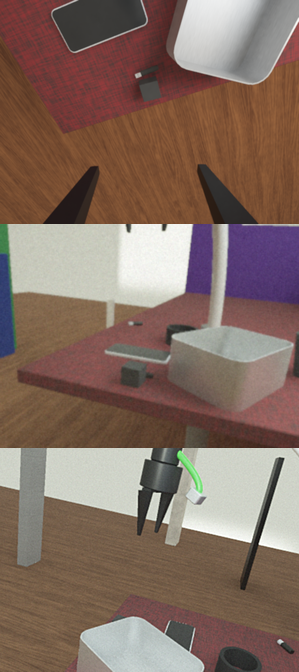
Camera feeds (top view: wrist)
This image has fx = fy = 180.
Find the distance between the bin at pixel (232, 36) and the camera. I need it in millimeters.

Approximately 339mm

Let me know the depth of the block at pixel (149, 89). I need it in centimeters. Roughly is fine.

Approximately 34cm

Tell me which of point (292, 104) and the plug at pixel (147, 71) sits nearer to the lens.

The plug at pixel (147, 71)

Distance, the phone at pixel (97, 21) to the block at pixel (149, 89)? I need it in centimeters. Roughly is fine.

Approximately 15cm

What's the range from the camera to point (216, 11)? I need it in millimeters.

Approximately 319mm

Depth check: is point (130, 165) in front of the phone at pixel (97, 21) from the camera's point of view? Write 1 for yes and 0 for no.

0

